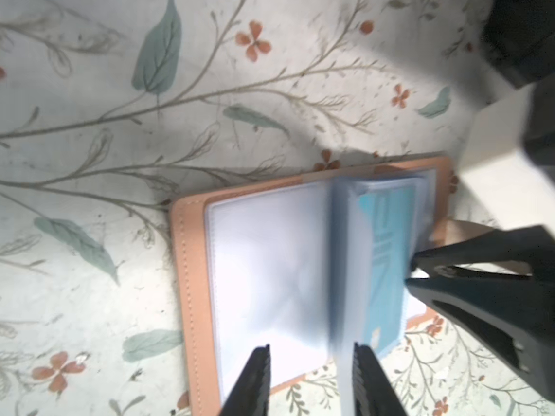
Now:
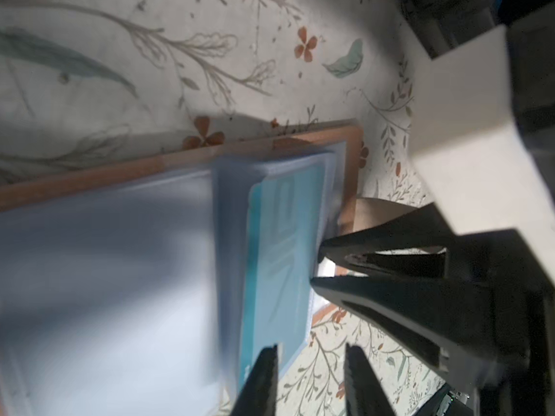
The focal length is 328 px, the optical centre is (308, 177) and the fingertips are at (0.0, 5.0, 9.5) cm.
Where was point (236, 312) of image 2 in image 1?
[341, 287]
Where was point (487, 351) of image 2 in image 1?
[551, 337]
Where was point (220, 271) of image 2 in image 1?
[330, 257]
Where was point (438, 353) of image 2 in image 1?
[513, 346]
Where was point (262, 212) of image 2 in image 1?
[363, 217]
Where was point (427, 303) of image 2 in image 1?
[499, 297]
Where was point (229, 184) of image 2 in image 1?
[341, 195]
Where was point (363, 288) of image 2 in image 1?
[446, 286]
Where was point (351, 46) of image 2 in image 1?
[439, 93]
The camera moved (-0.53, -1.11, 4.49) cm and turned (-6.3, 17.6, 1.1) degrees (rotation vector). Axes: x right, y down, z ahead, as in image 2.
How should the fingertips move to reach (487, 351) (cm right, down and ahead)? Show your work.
In image 1: (551, 337)
Lens distortion: small
Corrected for the turn = (551, 337) rotated by (6.3, -17.6, -1.1) degrees = (416, 272)
Parallax in y = 272 - 351 = -79 px
Pixels from centre = 272 - 177 = 95 px
Depth = (focal length · move down - pixels from centre · move ahead) / parallax = (328 · (-1.11) - 95 · 4.49) / (-79) = (-364.08 - 426.55) / (-79) = -790.63 / (-79) = 10.0 cm
Right of the camera ≈ 5.5 cm
Down from the camera ≈ 4.9 cm
From the fingertips = (right, down, depth) - fingertips = (5.5, 4.9, 10.0) - (0.0, 5.0, 9.5) = (5.5, -0.1, 0.5) cm
Would closing now pinch that exact spot? no
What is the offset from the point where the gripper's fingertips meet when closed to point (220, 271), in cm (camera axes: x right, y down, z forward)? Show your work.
In image 1: (330, 257)
Lens distortion: small
Corrected for the turn = (330, 257) rotated by (6.3, -17.6, -1.1) degrees = (229, 222)
Parallax in y = 222 - 271 = -49 px
Pixels from centre = 222 - 177 = 45 px
Depth = (focal length · move down - pixels from centre · move ahead) / parallax = (328 · (-1.11) - 45 · 4.49) / (-49) = (-364.08 - 202.05) / (-49) = -566.13 / (-49) = 11.6 cm
Right of the camera ≈ -3.1 cm
Down from the camera ≈ 3.1 cm
From the fingertips = (right, down, depth) - fingertips = (-3.1, 3.1, 11.6) - (0.0, 5.0, 9.5) = (-3.1, -1.9, 2.1) cm
Would closing now pinch that exact spot? no
